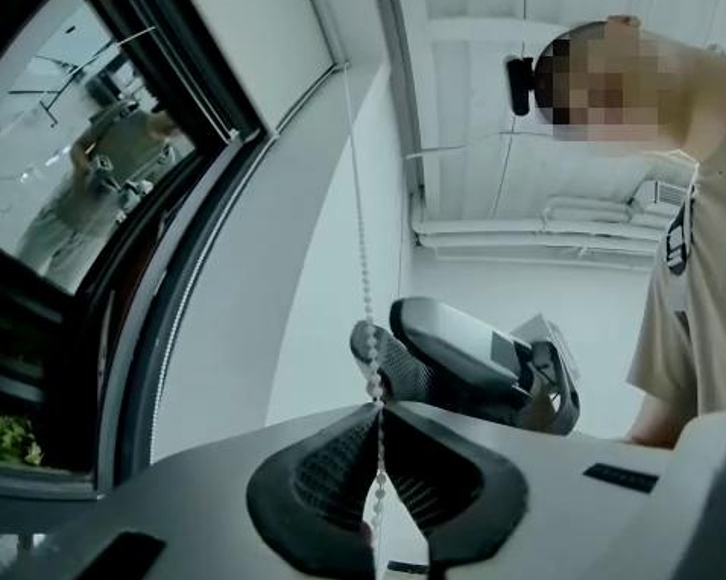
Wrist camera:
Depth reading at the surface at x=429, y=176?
Approx. 140.7 cm

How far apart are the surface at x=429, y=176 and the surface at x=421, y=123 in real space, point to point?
Approx. 37.4 cm

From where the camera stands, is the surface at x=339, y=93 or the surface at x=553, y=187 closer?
The surface at x=339, y=93

